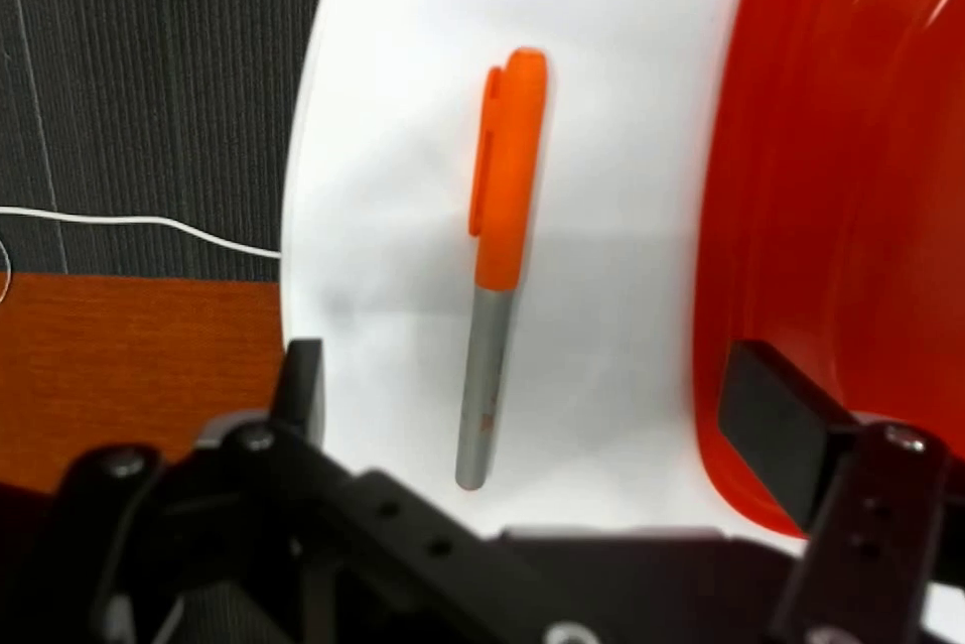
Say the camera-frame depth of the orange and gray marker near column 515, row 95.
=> About 19.0 centimetres
